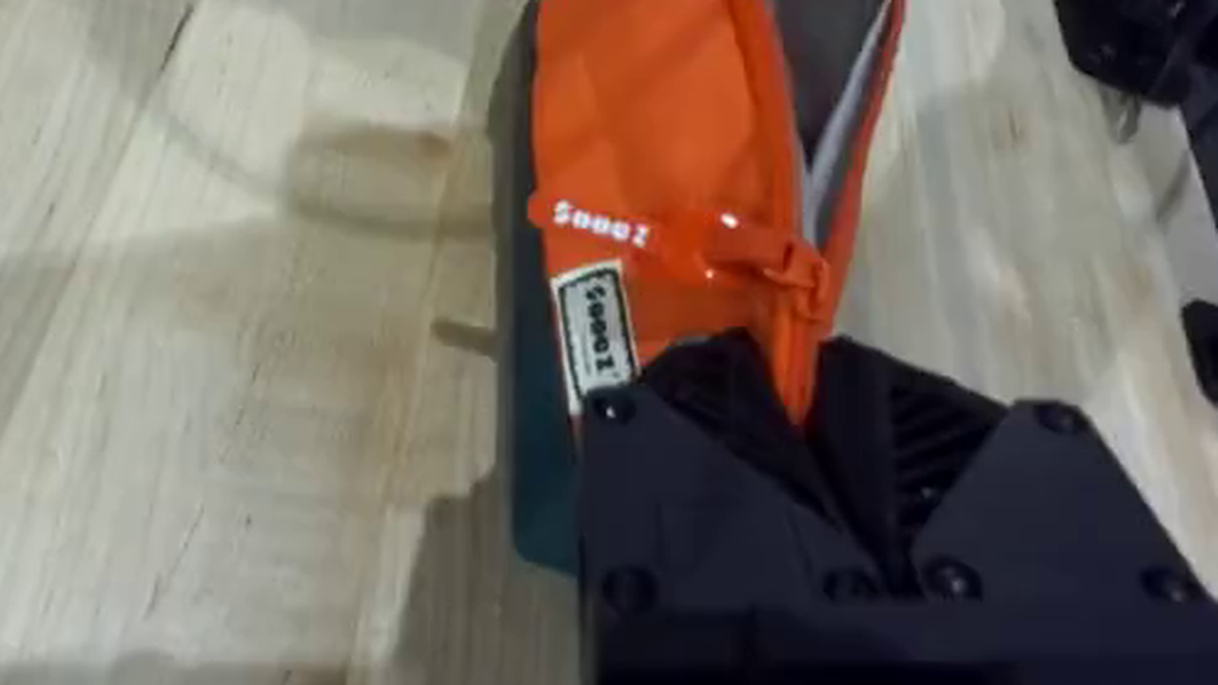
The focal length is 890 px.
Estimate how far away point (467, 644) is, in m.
0.226
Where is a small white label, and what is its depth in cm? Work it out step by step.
Position in the image: (593, 300)
Opposite edges: (562, 342), (632, 331)
Size in pixels = √((632 − 562)² + (342 − 331)²) = 71 px
Actual size ≈ 1.5 cm
Distance = focal length × actual size ÷ size in pixels = 890 × 1.5 ÷ 71 = 18.8 cm
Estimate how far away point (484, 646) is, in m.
0.227
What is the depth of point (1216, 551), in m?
0.327
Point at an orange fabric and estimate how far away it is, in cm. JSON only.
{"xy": [669, 170], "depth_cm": 19.9}
